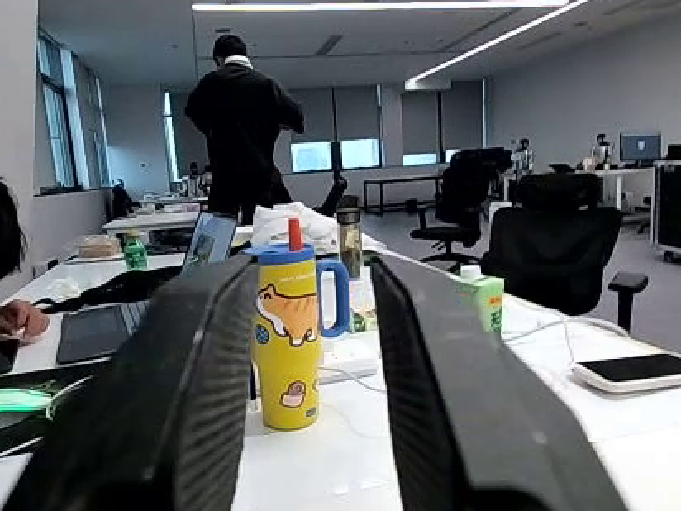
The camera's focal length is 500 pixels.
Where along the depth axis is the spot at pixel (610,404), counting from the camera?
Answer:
Estimated at 61.3 centimeters.
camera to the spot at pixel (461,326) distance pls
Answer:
That's 7.3 centimeters.
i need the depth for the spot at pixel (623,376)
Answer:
It's roughly 65.2 centimeters from the lens.
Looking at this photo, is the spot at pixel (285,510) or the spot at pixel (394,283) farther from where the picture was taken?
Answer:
The spot at pixel (285,510), by depth.
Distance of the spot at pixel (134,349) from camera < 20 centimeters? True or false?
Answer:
True
